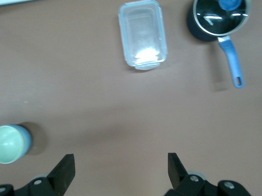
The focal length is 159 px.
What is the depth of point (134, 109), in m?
0.608
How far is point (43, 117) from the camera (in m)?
0.620
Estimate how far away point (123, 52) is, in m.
0.590
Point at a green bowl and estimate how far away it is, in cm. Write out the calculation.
Location: (9, 143)
Edges: (16, 125), (16, 160)
Size in the image = 160 - 125 = 35 px
Physical size ≈ 12.7 cm
Distance = focal length * physical size / size in the image = 159 * 12.7 / 35 = 57.7 cm
